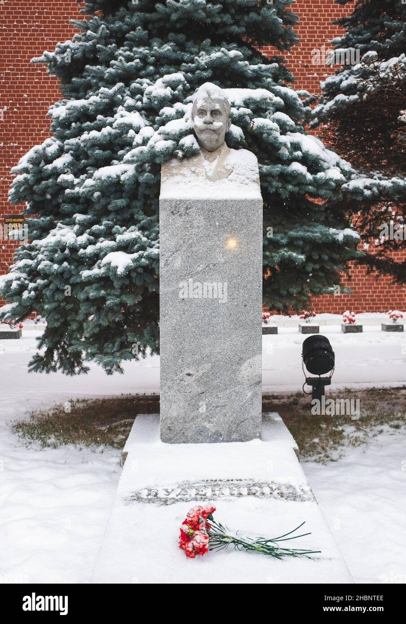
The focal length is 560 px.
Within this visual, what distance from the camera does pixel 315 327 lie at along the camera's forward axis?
1079 cm

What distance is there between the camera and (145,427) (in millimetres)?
4297

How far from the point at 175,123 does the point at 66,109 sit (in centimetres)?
130

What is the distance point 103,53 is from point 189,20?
0.81m

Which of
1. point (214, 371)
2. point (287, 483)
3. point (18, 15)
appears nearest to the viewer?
point (287, 483)

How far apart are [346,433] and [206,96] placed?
3.26 metres

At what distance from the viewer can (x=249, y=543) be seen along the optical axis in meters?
2.66

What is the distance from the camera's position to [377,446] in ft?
16.2

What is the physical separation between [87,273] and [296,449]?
206 centimetres

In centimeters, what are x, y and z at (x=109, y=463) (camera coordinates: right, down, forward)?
(-76, 123, 459)

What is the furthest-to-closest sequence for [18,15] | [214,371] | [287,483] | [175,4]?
[18,15] > [175,4] > [214,371] > [287,483]

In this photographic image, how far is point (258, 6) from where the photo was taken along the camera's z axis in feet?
16.8

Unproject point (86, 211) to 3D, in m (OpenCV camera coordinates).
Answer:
(-1.04, -0.89, 5.00)

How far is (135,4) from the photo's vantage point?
16.6 ft

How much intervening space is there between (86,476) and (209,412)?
1.13 m

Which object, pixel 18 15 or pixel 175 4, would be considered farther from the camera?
pixel 18 15

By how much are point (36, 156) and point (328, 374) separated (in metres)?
4.85

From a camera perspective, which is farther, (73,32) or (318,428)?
(73,32)

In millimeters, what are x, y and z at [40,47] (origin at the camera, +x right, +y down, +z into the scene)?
(-3099, -5039, 10750)

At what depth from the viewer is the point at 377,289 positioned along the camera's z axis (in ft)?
36.8

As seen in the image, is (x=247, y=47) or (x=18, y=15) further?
(x=18, y=15)

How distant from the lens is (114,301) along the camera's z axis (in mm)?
4430
